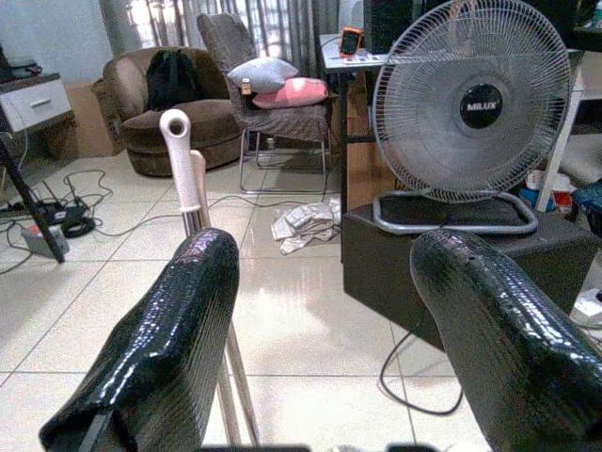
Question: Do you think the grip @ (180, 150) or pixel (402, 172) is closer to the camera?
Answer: The grip @ (180, 150).

